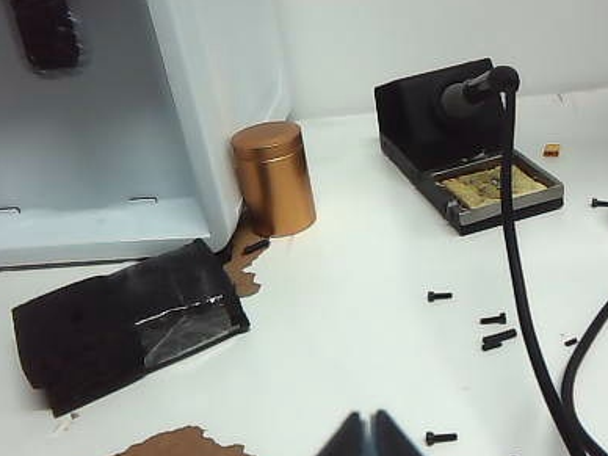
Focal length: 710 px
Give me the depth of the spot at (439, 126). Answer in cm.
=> Somewhere near 49.7 cm.
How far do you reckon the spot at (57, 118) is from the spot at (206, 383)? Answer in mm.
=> Around 218 mm, point to point.
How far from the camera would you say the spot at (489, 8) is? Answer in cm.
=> It's roughly 60.4 cm from the lens.
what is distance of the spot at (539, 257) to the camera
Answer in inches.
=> Approximately 15.8 in.
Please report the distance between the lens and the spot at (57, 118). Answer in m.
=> Looks like 0.476 m.
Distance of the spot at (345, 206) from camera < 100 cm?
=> yes
